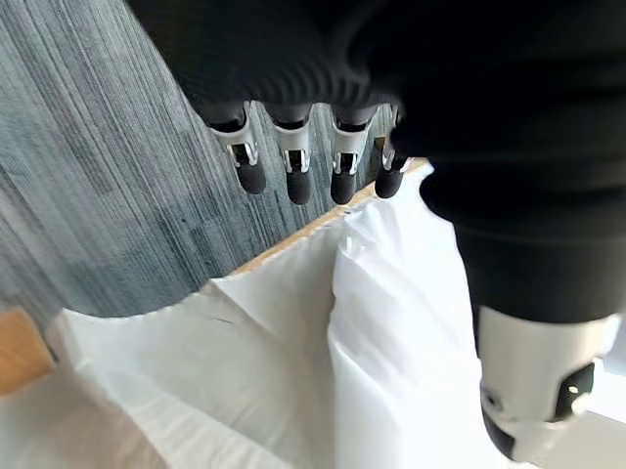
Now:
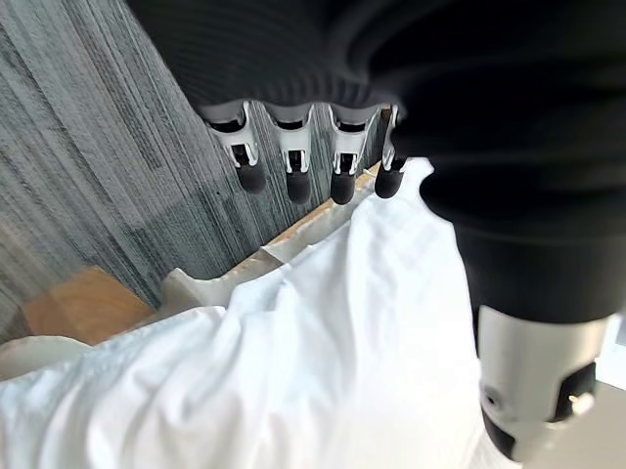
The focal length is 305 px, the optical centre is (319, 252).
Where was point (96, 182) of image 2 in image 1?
[26, 206]
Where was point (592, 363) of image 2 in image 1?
on the gripper
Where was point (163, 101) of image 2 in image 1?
[118, 119]
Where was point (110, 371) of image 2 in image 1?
out of view
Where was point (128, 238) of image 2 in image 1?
[63, 273]
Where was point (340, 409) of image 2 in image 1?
out of view
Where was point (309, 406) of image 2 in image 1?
out of view
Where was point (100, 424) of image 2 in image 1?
out of view
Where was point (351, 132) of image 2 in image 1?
on the gripper
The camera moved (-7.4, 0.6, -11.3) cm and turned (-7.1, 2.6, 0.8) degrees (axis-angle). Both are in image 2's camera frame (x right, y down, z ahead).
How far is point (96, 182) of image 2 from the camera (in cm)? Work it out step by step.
Match in image 1: (26, 206)
Lens distortion: small
Corrected for the turn = (26, 206) rotated by (7.1, -2.6, -0.8) degrees = (-11, 168)
Shift in x = -11 - 96 = -107 px
Pixels from centre = -11 - 319 = -330 px
Depth = (focal length * move right - pixels from centre * move ahead) / shift = (305 * (-7.4) - (-330) * (-11.3)) / (-107) = (-2257 - 3729) / (-107) = -5986 / (-107) = 55.9 cm
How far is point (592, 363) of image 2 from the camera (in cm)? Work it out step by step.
Match in image 1: it moves with the camera, so can't triangulate
Depth by eye: about 6.0 cm
